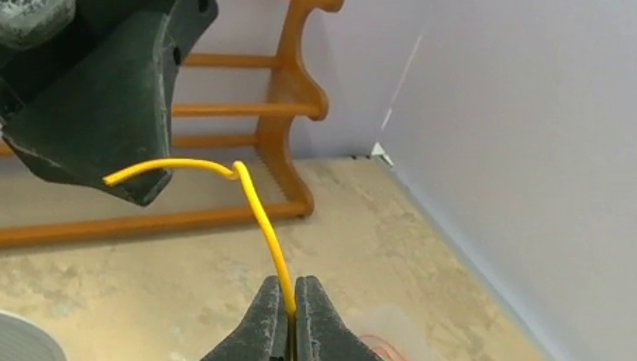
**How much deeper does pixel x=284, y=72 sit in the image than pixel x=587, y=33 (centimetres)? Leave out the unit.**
12.1

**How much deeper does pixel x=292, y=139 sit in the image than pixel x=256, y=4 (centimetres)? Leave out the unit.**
19.2

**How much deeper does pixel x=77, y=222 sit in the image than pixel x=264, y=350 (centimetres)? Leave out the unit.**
61.7

